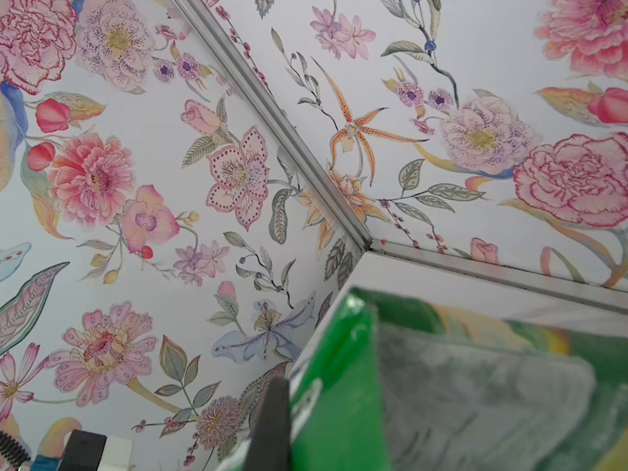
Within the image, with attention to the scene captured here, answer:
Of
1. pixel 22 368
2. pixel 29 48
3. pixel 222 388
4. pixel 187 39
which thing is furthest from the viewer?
pixel 222 388

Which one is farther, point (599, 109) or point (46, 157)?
point (46, 157)

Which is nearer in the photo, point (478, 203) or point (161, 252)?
point (478, 203)

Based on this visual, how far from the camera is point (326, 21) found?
0.46 meters

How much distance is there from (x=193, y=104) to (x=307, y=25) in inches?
9.53

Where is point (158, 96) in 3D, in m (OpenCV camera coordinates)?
(-0.259, -0.217, 0.567)

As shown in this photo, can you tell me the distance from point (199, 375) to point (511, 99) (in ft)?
2.08

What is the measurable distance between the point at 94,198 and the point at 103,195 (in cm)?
1.3

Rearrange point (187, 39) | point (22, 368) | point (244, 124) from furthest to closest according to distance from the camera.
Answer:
point (244, 124) → point (187, 39) → point (22, 368)

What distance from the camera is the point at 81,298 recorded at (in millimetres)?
549

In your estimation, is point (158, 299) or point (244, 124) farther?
point (244, 124)

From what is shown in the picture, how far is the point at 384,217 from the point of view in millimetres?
755

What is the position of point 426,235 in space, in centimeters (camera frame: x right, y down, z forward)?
(20.6, -0.6, 71.1)

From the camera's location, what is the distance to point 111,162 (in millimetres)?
542

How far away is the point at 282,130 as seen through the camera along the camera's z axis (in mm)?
690

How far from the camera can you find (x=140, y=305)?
605 millimetres

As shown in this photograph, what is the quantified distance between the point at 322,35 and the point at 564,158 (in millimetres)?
326

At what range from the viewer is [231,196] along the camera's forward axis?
673 mm

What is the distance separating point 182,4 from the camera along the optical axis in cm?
55.1

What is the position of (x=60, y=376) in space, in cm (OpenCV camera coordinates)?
(-38.3, 19.5, 55.1)

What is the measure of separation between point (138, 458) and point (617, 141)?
0.78 meters

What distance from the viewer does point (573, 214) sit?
0.48 meters

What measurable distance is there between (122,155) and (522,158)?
1.854 ft
